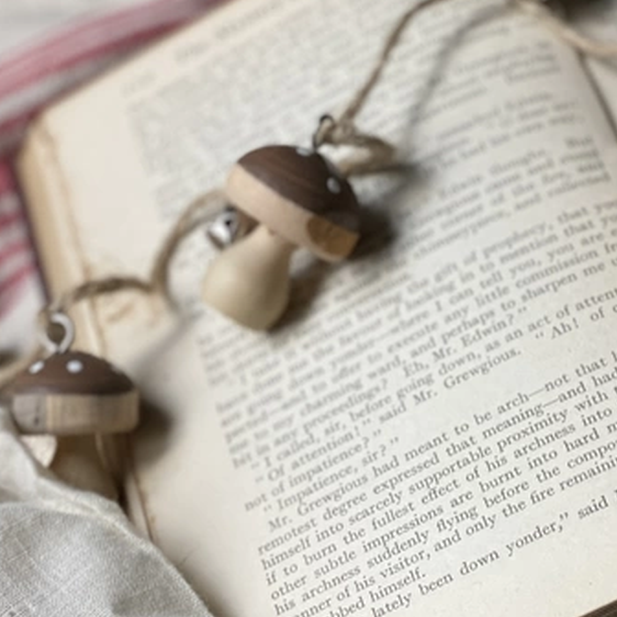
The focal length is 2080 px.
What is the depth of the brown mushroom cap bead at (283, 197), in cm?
42.7
